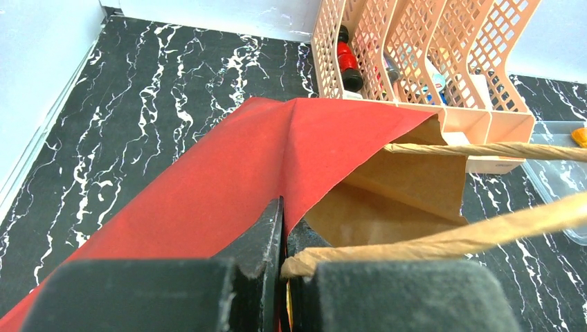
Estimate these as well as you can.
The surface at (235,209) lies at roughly 7 inches from the camera.
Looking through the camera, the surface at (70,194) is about 15 inches away.
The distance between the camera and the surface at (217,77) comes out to 21 inches.
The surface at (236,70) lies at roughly 22 inches from the camera.
